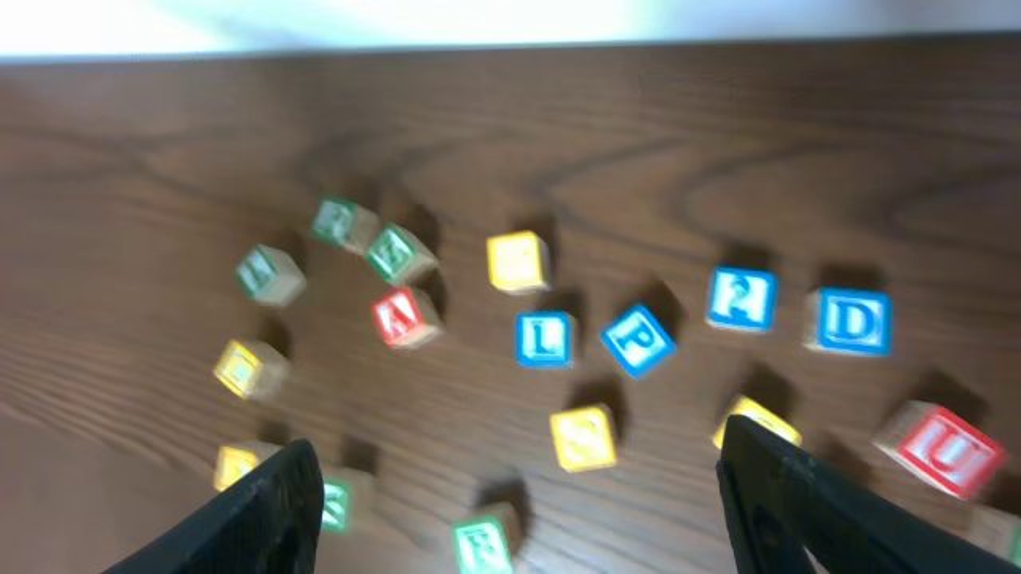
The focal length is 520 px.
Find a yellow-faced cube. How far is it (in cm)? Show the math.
Pixel: (583, 424)
Edge pixels: (579, 408), (590, 469)
Size in pixels = sqrt((590 - 579)**2 + (469 - 408)**2) = 62 px
Actual size ~ 3.4 cm
Distance from the camera = focal length * actual size / size in pixels = 520 * 3.4 / 62 = 28.5 cm
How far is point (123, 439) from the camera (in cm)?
43.0
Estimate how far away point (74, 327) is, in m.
0.47
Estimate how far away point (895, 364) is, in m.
0.27
